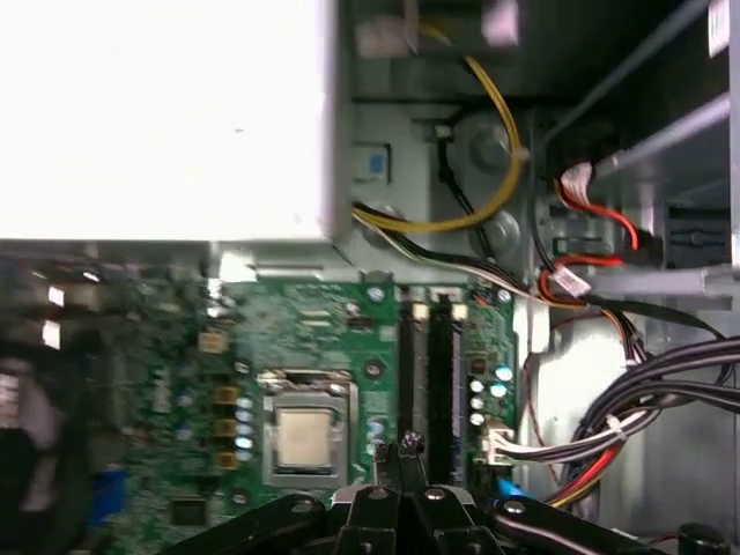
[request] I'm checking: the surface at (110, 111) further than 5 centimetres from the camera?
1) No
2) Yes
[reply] 2) Yes
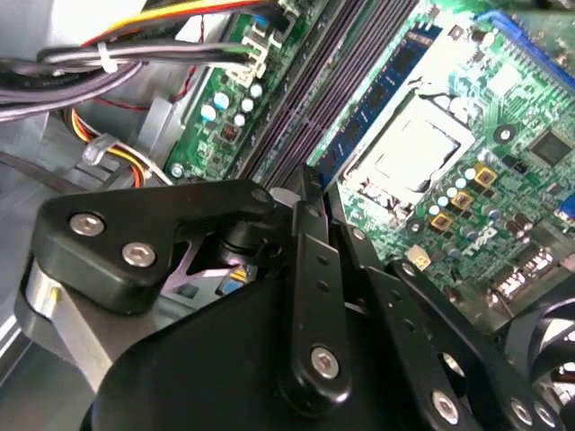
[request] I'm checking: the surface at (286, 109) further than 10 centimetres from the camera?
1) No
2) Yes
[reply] 2) Yes
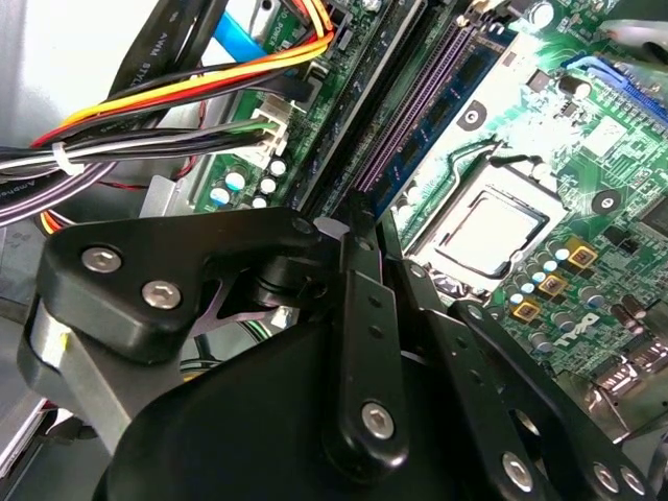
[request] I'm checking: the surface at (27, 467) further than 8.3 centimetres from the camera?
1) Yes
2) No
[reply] 1) Yes
